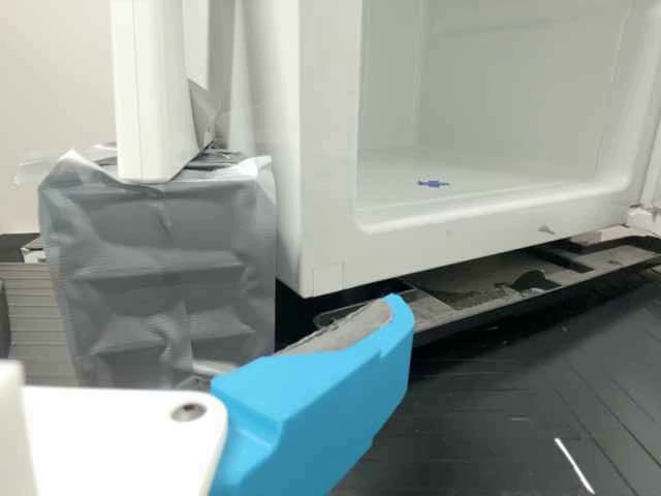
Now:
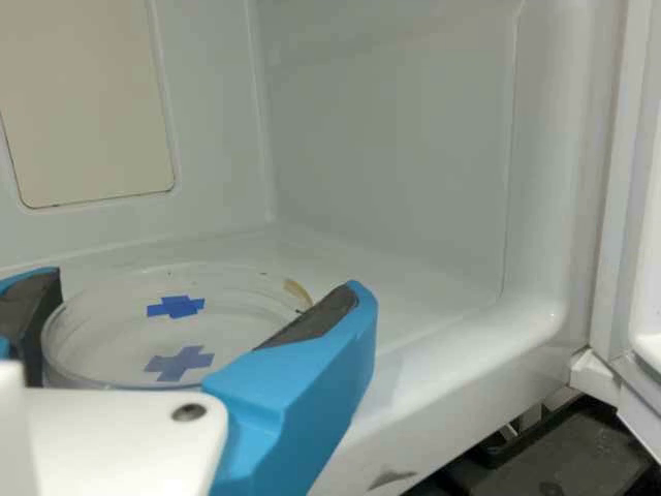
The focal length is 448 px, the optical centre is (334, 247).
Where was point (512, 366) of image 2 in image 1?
[601, 200]
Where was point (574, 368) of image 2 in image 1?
[630, 214]
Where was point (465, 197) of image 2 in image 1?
[579, 118]
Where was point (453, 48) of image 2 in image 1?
[585, 30]
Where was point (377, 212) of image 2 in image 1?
[510, 131]
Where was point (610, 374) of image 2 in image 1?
[650, 214]
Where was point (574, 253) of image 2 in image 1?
[641, 146]
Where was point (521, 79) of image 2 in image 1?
[624, 50]
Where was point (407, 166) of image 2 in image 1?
[539, 100]
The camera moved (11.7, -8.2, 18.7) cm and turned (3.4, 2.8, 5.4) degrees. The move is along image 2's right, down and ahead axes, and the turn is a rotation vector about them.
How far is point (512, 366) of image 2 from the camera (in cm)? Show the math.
Same point in image 1: (601, 200)
Lens distortion: small
With the camera's turn undone = (601, 200) rotated by (-3.4, -2.8, -5.4) degrees = (567, 205)
Parallax in y = 205 - 366 = -161 px
Pixels from centre = 205 - 247 = -42 px
Depth = (focal length * move down - pixels from centre * move ahead) / parallax = (448 * (-8.2) - (-42) * 18.7) / (-161) = (-3673.6 - (-785.4)) / (-161) = -2888.2 / (-161) = 17.9 cm
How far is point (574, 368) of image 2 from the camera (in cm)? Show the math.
Same point in image 1: (630, 214)
Lens distortion: small
With the camera's turn undone = (630, 214) rotated by (-3.4, -2.8, -5.4) degrees = (595, 215)
Parallax in y = 215 - 368 = -153 px
Pixels from centre = 215 - 247 = -32 px
Depth = (focal length * move down - pixels from centre * move ahead) / parallax = (448 * (-8.2) - (-32) * 18.7) / (-153) = (-3673.6 - (-598.4)) / (-153) = -3075.2 / (-153) = 20.1 cm
